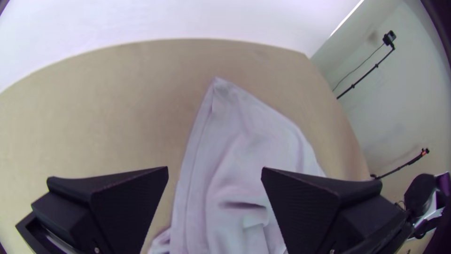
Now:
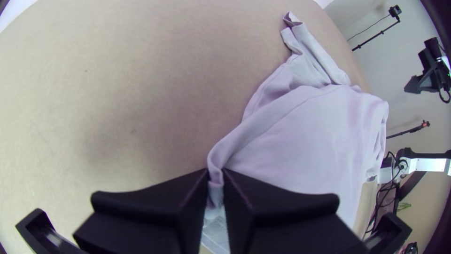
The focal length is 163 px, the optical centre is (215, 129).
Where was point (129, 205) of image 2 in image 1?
on the gripper
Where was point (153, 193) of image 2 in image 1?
on the gripper
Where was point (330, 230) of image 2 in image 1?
on the gripper
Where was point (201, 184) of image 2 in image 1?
on the gripper
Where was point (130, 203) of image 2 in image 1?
on the gripper
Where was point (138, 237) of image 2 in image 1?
on the gripper
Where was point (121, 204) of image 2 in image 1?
on the gripper
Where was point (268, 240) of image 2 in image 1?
on the gripper
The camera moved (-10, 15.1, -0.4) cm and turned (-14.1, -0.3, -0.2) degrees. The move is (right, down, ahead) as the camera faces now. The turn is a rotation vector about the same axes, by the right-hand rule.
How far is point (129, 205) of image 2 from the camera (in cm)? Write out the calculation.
Same point in image 1: it moves with the camera, so can't triangulate
Depth by eye ≈ 3.7 cm
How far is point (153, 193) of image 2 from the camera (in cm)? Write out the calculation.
Same point in image 1: it moves with the camera, so can't triangulate
Depth by eye ≈ 5.2 cm
